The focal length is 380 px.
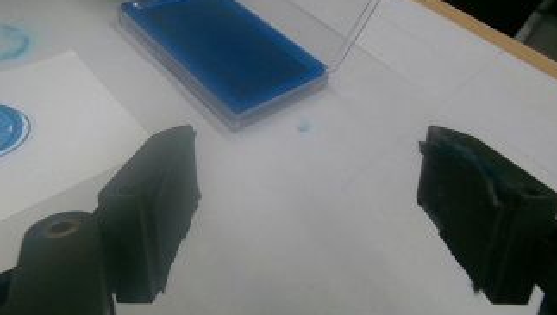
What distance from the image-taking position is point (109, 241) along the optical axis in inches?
2.73

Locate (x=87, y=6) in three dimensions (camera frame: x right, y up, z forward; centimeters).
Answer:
(-14.7, 11.6, 28.1)

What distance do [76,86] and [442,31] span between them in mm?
341

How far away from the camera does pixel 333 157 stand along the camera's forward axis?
8.99 inches

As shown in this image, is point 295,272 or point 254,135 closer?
point 295,272

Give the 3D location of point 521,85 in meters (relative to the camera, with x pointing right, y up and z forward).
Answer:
(0.222, 0.066, 0.337)

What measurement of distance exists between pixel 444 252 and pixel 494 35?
1.196ft

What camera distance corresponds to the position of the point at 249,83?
235 mm

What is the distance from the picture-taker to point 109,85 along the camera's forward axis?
0.230 metres

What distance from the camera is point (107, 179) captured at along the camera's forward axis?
186 millimetres

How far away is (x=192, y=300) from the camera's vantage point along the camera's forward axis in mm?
157

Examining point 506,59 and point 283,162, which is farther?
point 506,59

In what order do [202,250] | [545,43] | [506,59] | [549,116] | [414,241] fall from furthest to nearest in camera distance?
[545,43] > [506,59] > [549,116] > [414,241] > [202,250]

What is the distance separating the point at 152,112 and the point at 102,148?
1.48 inches

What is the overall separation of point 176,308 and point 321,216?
8.3 cm

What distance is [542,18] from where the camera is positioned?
4.581 ft

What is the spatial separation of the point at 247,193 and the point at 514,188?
0.465ft

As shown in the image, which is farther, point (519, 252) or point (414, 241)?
point (414, 241)

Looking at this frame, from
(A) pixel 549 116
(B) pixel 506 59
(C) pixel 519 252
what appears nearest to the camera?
(C) pixel 519 252

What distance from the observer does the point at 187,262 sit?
167 millimetres

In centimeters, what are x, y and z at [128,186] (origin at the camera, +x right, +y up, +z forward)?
(-2.8, -0.5, 7.0)

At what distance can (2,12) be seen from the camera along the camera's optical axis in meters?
0.255

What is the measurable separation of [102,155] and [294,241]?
10.8 cm
